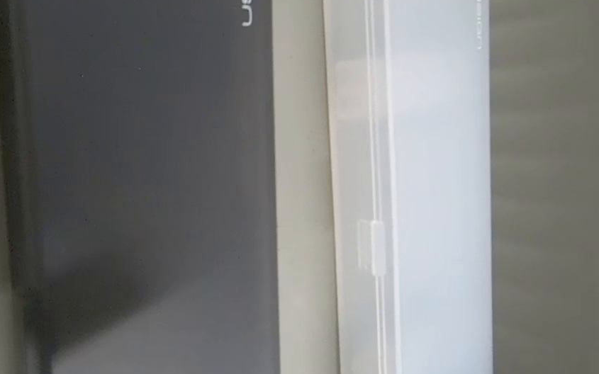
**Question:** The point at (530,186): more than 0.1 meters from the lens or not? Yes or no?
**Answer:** yes

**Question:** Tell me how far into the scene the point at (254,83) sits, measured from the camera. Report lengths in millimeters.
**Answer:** 133 millimeters

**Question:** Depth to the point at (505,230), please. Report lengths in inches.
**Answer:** 9.9 inches

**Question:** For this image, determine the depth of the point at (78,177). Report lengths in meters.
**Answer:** 0.094 meters

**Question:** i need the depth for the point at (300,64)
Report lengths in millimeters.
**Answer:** 177 millimeters

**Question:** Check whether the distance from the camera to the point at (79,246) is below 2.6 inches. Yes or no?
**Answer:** no

